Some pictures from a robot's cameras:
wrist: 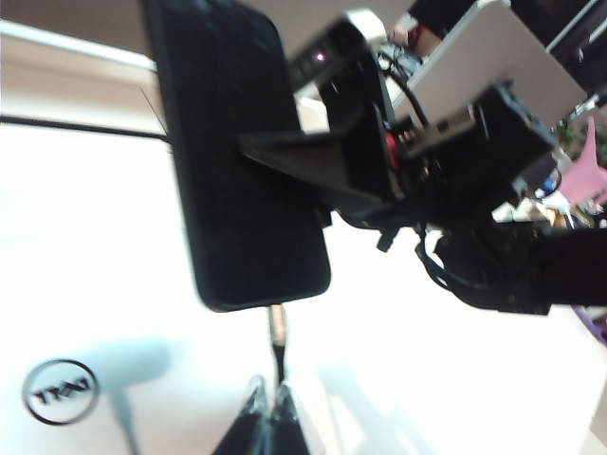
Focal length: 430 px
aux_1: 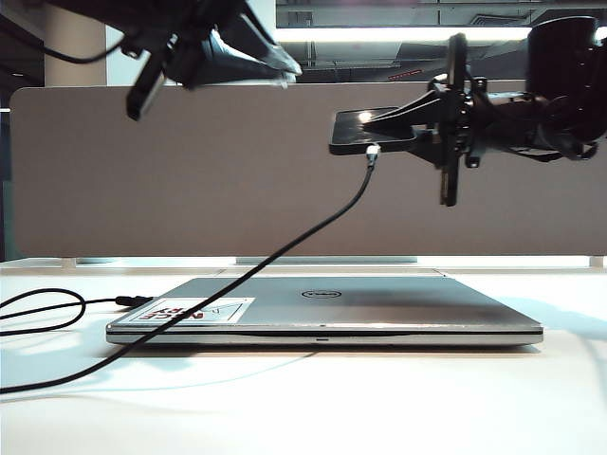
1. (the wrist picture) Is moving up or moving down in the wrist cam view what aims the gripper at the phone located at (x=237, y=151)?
up
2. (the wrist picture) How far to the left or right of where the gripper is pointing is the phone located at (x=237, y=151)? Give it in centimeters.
2.8 to the left
